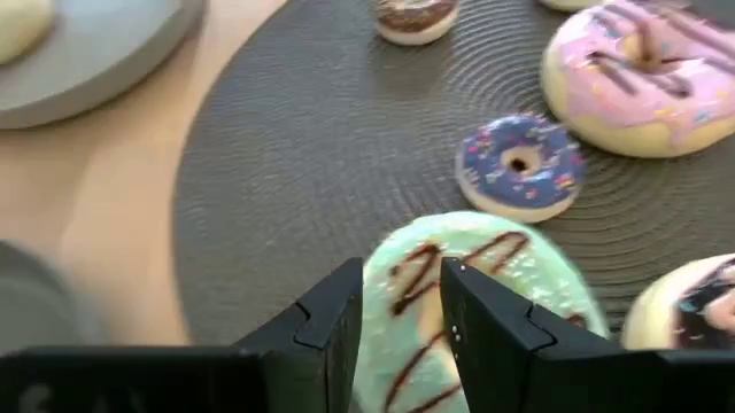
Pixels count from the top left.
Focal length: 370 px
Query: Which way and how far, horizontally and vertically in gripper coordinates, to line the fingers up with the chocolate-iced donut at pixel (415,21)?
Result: Right by 13 millimeters, up by 83 millimeters
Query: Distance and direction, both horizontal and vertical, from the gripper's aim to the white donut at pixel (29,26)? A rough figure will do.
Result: Left by 197 millimeters, up by 81 millimeters
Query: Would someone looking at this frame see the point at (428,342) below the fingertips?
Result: Yes
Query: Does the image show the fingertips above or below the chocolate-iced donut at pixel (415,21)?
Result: Below
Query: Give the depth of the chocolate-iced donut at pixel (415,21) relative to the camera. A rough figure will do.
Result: 197 millimeters
